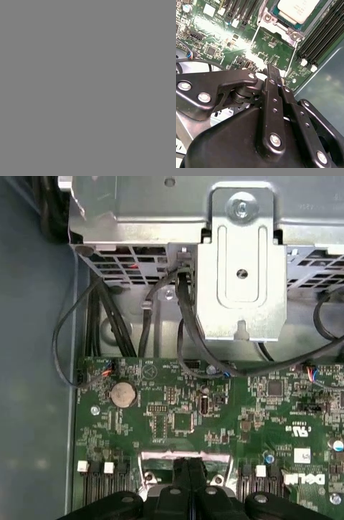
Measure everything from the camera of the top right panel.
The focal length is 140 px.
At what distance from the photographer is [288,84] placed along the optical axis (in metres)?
0.25

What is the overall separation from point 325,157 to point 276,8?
0.571 feet

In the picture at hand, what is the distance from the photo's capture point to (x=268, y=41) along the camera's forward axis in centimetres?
20.8

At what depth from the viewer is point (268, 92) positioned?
10.2 centimetres

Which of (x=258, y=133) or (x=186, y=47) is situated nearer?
(x=258, y=133)

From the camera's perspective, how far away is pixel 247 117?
0.254 ft

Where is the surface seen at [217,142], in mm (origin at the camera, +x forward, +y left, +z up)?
(56, 17, -24)

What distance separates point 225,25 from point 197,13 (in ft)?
0.13

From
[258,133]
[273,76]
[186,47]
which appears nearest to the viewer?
[258,133]

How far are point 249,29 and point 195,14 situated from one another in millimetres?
76

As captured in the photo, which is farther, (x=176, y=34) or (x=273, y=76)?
(x=176, y=34)

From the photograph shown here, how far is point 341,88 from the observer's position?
17.4 centimetres

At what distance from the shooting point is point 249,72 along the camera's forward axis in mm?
122

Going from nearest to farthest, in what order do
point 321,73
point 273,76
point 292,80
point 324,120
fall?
point 324,120 → point 273,76 → point 321,73 → point 292,80

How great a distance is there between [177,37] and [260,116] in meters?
0.19

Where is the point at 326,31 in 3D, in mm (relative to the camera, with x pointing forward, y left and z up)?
(199, -95, 76)

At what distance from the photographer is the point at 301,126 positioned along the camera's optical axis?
8.1 cm

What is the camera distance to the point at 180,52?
22.6 centimetres

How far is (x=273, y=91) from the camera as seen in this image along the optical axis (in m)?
0.10

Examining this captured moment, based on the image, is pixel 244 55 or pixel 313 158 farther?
pixel 244 55

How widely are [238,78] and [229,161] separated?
6.2cm

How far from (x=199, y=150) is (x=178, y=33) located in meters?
0.20

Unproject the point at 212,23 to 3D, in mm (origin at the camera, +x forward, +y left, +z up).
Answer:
(192, 66, 85)
